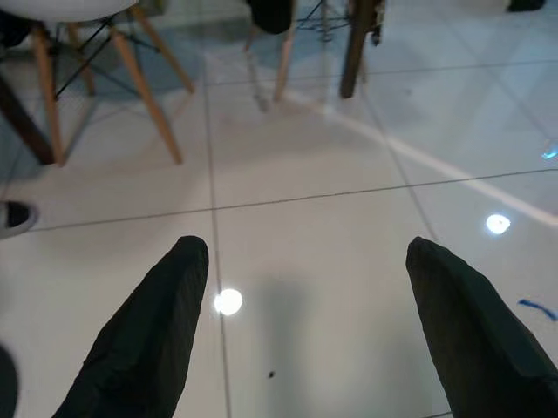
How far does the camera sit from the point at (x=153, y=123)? ~112.6 centimetres
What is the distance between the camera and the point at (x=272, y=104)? ~119.8 centimetres
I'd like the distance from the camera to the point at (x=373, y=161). ~105.5 centimetres
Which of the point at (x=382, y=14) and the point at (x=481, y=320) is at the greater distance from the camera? The point at (x=382, y=14)
